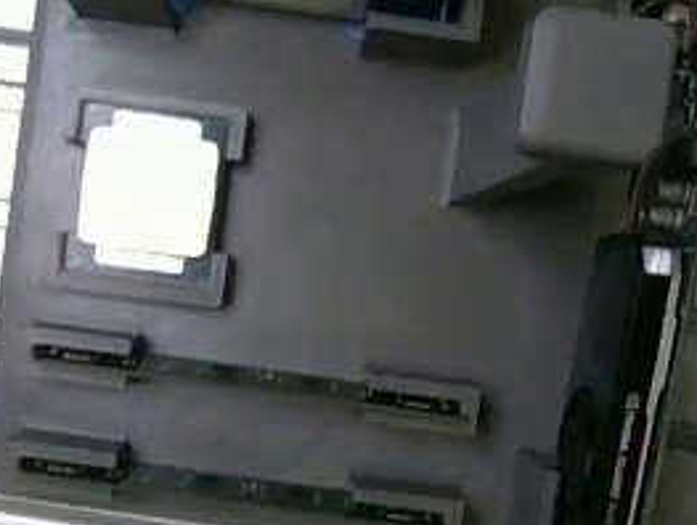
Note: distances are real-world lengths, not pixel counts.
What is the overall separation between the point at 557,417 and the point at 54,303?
17.1 centimetres

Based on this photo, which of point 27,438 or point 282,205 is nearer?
point 27,438

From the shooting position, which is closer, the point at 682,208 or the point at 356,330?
the point at 682,208

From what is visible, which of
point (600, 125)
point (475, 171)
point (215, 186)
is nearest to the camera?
point (600, 125)

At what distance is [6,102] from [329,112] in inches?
4.34

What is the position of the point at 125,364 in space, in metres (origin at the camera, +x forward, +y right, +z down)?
(0.322, -0.070, 0.032)

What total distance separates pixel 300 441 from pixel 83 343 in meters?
0.079

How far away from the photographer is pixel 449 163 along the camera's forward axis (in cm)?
35.0

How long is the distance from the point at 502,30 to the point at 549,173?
0.122 meters

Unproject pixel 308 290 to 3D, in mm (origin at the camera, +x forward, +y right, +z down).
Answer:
(345, -14, 9)

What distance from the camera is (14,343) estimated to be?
339 mm

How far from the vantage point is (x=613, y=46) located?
21.3 cm

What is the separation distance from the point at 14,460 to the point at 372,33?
18.0 cm

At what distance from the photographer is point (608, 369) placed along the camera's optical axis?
0.949 ft

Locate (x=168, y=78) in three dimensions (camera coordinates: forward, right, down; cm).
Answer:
(34.4, -6.0, -6.0)

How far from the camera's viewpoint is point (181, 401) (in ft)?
1.123

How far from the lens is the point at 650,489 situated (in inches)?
11.01

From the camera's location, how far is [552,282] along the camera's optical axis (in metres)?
0.351

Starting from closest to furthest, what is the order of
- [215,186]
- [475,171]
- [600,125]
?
[600,125], [475,171], [215,186]

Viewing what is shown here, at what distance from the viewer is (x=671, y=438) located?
1.204 ft

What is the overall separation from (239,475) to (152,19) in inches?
5.94

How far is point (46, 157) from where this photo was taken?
341mm
